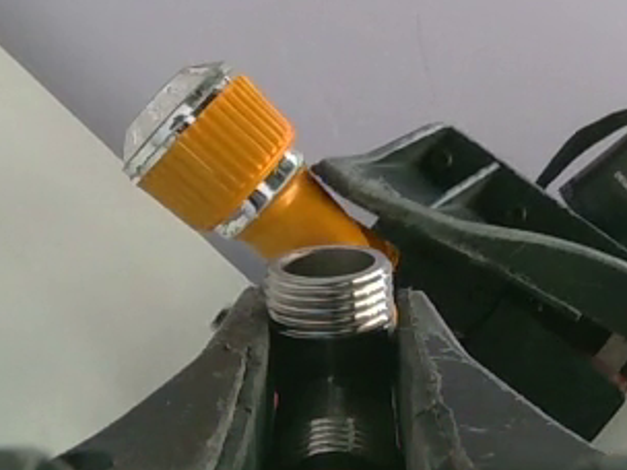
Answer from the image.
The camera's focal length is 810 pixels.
Which object has the greater depth, the spot at [62, 349] or the spot at [108, 182]?
A: the spot at [108, 182]
B: the spot at [62, 349]
Answer:
A
what is distance of the spot at [40, 190] to the camera
A: 0.697m
B: 1.338m
Answer:
A
Which is further off, the spot at [267, 29] or the spot at [537, 429]?
A: the spot at [537, 429]
B: the spot at [267, 29]
Answer:
B
depth of the spot at [221, 135]
A: 0.203m
B: 0.121m
C: 0.072m
D: 0.341m
Answer:
A
What is the Euclidean distance between the spot at [537, 429] and the spot at [62, 349]?
A: 0.549m
B: 0.947m
Answer:
A
Camera distance of the spot at [168, 40]?
A: 1.513m
B: 0.837m
Answer:
B
Between the spot at [40, 190] and the spot at [108, 182], how far is it?
A: 0.173m
B: 0.093m
C: 0.050m
Answer:
B
